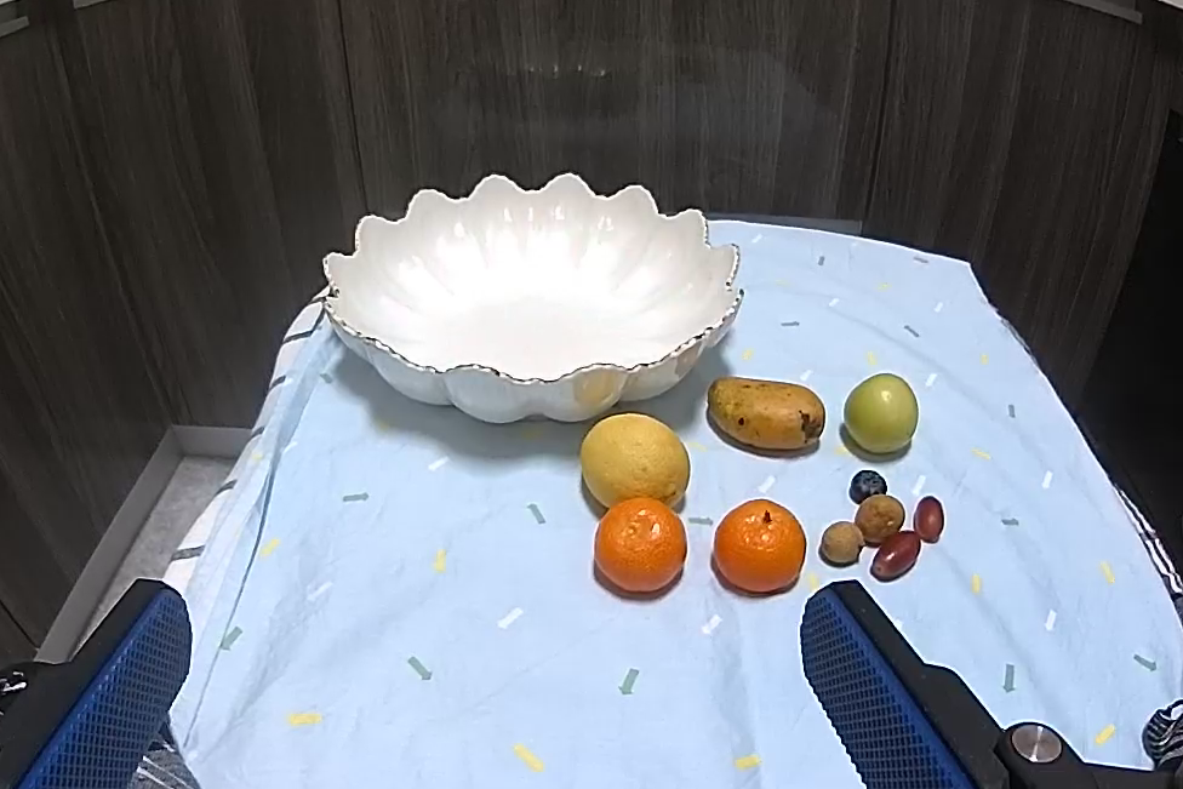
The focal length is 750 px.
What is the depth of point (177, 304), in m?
0.964
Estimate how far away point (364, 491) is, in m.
0.416
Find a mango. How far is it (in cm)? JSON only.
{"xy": [766, 412], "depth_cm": 41.2}
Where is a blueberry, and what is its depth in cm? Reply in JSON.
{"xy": [869, 485], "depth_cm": 38.1}
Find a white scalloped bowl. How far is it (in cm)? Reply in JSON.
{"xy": [530, 303], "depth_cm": 56.7}
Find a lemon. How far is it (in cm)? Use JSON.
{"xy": [633, 461], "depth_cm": 36.8}
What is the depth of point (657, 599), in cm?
34.6
